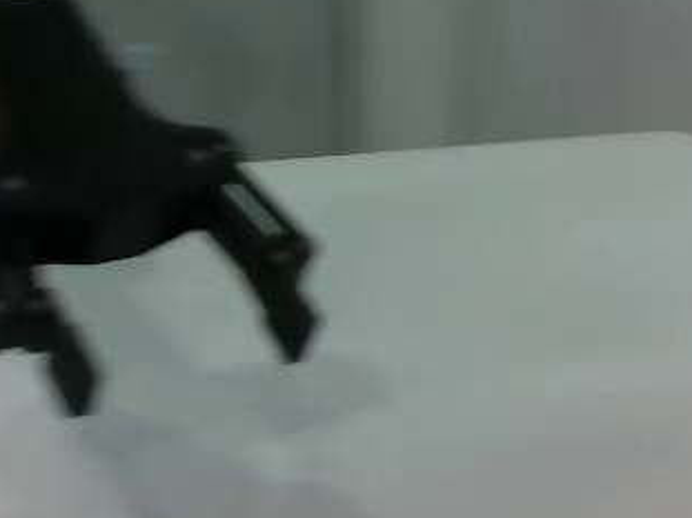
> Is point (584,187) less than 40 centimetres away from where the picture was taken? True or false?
false
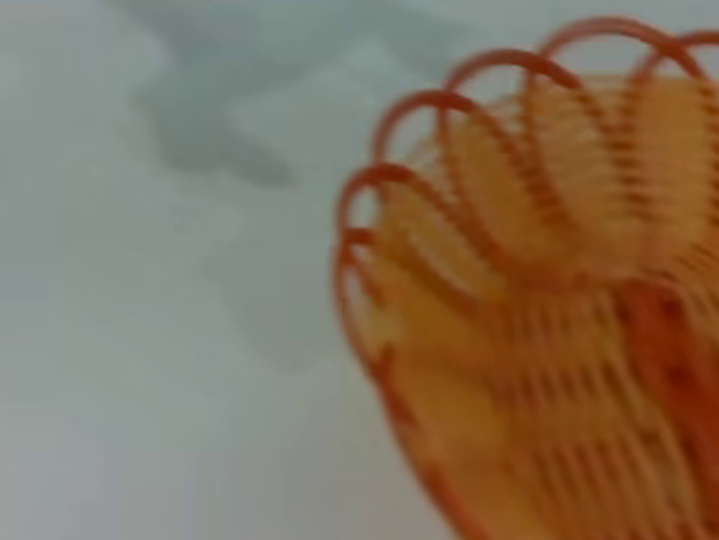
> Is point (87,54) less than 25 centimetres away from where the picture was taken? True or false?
false
